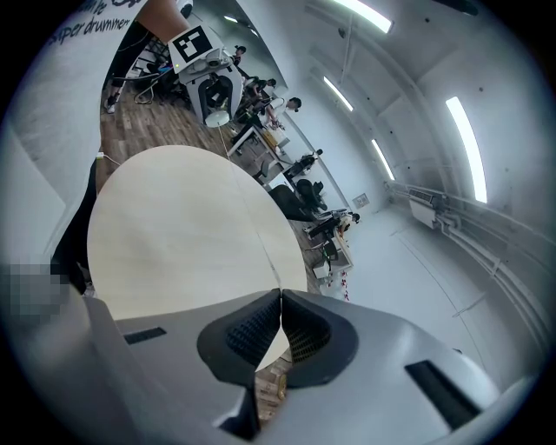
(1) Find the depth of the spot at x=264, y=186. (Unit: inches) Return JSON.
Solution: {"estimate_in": 54.8}
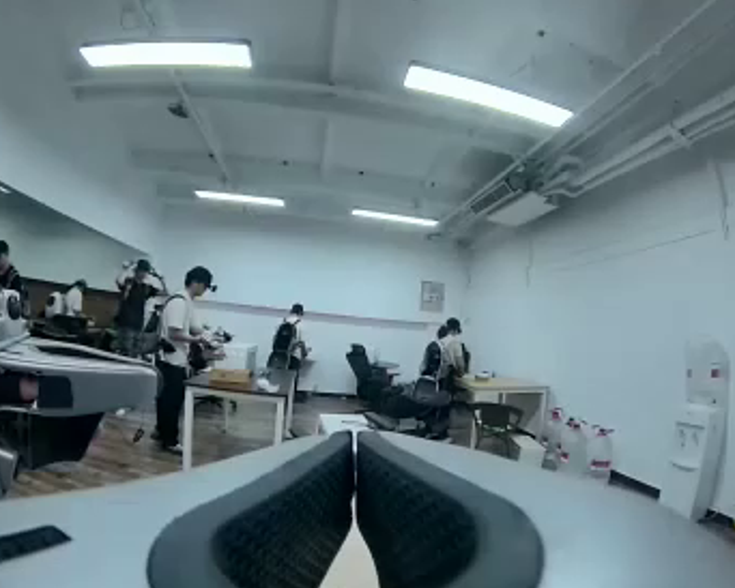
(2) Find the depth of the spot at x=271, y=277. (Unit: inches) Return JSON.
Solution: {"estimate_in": 215.0}
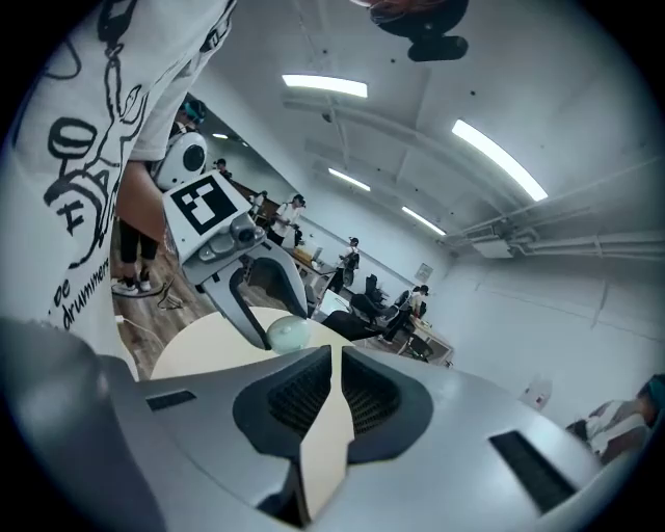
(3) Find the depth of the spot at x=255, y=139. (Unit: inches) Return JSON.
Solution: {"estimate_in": 99.8}
